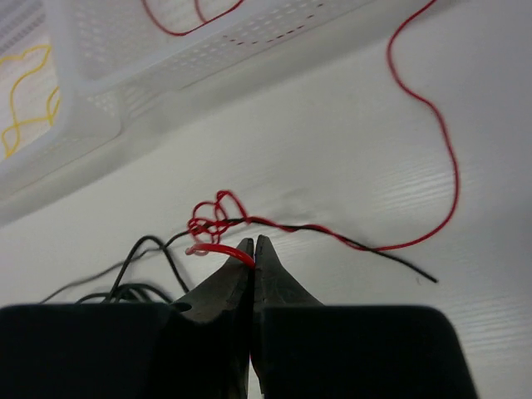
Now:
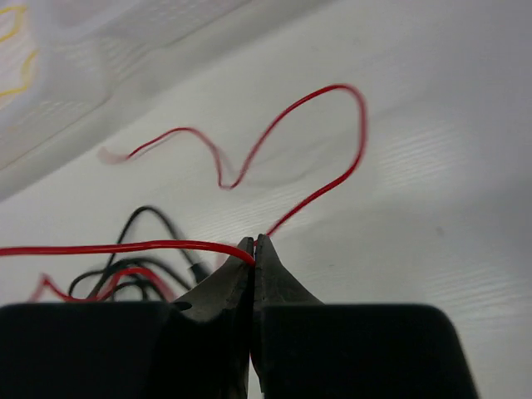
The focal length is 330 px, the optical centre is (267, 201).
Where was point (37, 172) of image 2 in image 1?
[50, 196]
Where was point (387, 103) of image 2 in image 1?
[375, 154]
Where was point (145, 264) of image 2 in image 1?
[145, 290]
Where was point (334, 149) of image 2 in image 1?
[326, 193]
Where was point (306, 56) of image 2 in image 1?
[304, 108]
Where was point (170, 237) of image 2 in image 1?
[171, 265]
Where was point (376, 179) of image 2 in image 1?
[363, 223]
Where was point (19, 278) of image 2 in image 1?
[24, 295]
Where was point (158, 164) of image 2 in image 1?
[164, 196]
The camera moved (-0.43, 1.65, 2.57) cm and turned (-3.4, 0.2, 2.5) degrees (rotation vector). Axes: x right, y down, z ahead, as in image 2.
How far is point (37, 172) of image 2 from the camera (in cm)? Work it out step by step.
Same point in image 1: (50, 196)
Lens distortion: small
Without the rotation = (50, 196) rotated by (3.4, -0.2, -2.5) degrees = (48, 186)
Parallax in y = 186 − 172 = 14 px
Pixels from centre = 186 − 201 = -15 px
Depth = (focal length × move down − pixels from centre × move ahead) ÷ parallax = (330 × 1.65 − (-15) × 2.57) ÷ 14 = (544.5 − (-38.55)) ÷ 14 = 583.05 ÷ 14 = 41.6 cm
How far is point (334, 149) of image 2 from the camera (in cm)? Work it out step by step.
Same point in image 1: (326, 193)
Lens distortion: small
Without the rotation = (326, 193) rotated by (3.4, -0.2, -2.5) degrees = (324, 171)
Parallax in y = 171 − 149 = 22 px
Pixels from centre = 171 − 201 = -30 px
Depth = (focal length × move down − pixels from centre × move ahead) ÷ parallax = (330 × 1.65 − (-30) × 2.57) ÷ 22 = (544.5 − (-77.1)) ÷ 22 = 621.6 ÷ 22 = 28.3 cm
